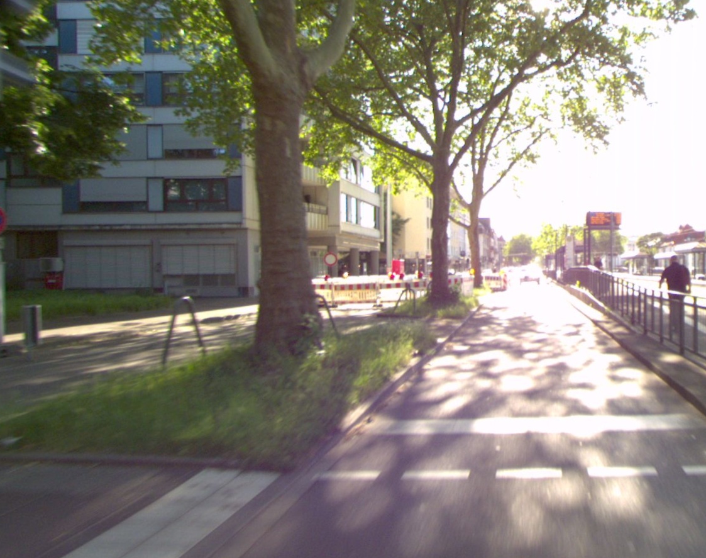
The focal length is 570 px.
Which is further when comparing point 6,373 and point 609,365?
point 6,373

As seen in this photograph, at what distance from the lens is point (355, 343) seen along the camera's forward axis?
1069cm

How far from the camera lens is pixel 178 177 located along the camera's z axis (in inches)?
1335

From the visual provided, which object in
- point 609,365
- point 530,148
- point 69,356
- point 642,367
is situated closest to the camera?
point 642,367

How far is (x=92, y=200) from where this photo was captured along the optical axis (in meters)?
35.4

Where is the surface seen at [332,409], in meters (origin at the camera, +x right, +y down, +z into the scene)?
(-0.14, 1.40, 6.49)

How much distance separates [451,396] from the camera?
7694 millimetres

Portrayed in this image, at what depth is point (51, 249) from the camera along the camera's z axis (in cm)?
3919

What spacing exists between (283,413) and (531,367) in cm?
472

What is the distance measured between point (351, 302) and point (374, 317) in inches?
233

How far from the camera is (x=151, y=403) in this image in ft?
22.1

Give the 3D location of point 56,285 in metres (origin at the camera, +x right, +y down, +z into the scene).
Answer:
(-14.30, 0.38, 35.80)

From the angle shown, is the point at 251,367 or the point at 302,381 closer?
the point at 302,381

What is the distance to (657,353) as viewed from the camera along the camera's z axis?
8.77m

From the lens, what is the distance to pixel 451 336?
13.5 m

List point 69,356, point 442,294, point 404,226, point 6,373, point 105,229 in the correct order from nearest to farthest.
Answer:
point 6,373
point 69,356
point 442,294
point 105,229
point 404,226

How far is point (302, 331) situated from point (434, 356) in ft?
11.7

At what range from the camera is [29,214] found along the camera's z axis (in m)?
36.4

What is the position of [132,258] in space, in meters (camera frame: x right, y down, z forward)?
(-10.59, -1.05, 34.72)

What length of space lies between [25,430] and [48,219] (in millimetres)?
32570

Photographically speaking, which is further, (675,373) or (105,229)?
(105,229)

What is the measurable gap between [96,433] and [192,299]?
90.4ft

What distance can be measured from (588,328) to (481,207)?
1854cm
